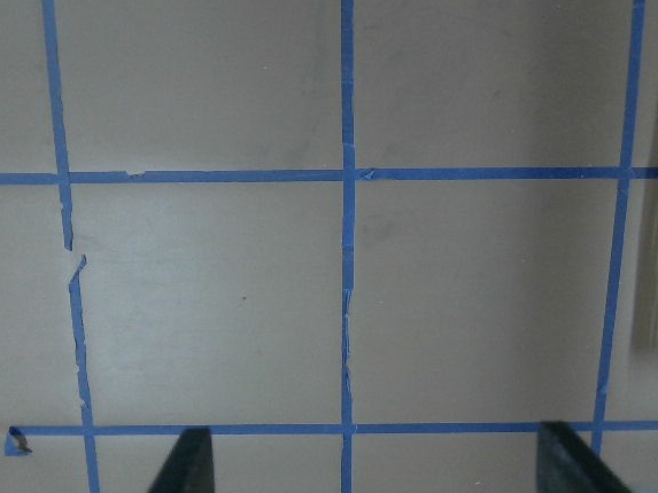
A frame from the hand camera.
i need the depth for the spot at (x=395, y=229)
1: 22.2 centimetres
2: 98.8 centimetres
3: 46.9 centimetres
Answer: 3
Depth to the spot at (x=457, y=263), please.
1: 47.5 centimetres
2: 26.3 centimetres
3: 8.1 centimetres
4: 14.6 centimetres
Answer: 1
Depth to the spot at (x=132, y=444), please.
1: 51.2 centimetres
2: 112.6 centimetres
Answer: 1
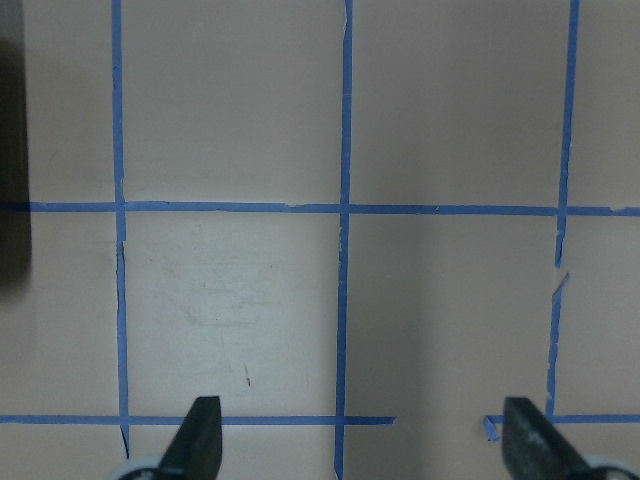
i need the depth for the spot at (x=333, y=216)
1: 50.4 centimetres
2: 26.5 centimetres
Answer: 1
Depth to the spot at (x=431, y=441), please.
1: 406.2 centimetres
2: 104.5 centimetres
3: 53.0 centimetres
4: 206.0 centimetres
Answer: 3
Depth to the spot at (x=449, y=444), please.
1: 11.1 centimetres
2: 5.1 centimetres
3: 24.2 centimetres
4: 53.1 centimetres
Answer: 4
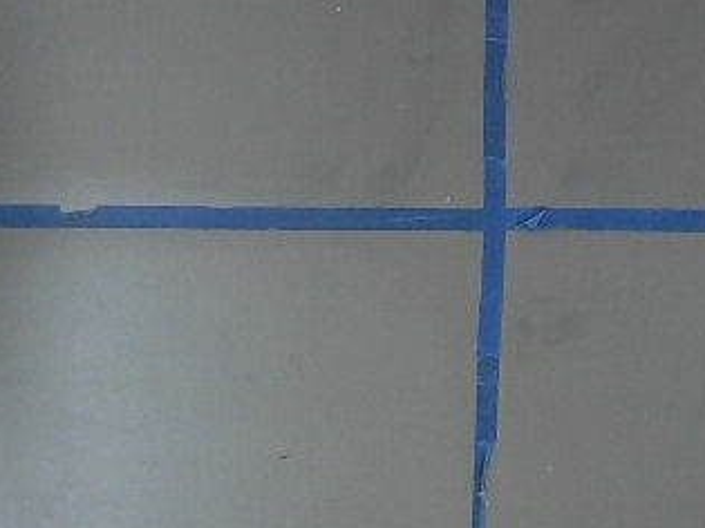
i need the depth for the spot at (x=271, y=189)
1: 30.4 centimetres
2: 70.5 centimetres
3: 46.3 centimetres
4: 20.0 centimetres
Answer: 3
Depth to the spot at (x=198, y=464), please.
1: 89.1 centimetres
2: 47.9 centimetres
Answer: 2
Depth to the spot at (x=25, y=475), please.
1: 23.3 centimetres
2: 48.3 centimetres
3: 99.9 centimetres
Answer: 2
